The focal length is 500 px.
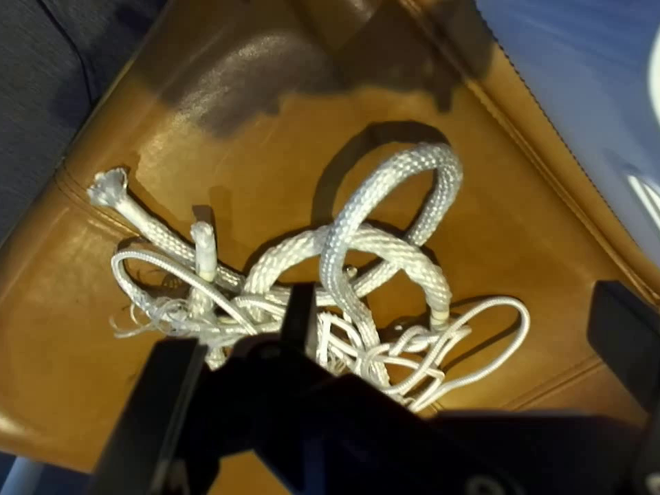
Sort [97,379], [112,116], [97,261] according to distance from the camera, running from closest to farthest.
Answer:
[112,116] < [97,261] < [97,379]

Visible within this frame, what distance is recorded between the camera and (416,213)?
34.5cm

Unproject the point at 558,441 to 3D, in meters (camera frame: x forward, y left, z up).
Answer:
(0.085, -0.040, -0.034)

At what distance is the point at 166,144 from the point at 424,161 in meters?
0.156

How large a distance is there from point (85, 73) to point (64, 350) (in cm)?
79.3

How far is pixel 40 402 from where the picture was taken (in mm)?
406

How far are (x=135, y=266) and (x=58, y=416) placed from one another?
15.7 centimetres

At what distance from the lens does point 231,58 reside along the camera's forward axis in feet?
0.947

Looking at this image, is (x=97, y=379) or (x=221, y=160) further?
(x=97, y=379)

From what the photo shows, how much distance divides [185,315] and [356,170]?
162 millimetres

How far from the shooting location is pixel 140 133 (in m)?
0.312

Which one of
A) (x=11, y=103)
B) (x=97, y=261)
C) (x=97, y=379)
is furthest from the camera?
(x=11, y=103)

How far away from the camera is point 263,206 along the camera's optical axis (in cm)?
33.9

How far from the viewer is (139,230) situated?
0.344 meters

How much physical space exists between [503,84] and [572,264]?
15.8cm

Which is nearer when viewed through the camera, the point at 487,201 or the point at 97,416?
the point at 487,201

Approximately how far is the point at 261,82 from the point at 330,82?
0.131 feet

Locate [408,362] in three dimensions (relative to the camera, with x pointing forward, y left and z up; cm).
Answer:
(41.4, -6.5, -9.6)

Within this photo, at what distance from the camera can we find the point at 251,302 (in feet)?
1.195

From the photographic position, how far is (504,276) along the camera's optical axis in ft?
1.254

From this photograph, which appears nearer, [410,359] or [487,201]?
[487,201]

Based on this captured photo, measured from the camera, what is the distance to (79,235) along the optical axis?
1.127 ft

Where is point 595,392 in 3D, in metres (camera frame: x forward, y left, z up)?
(0.399, -0.217, -0.119)
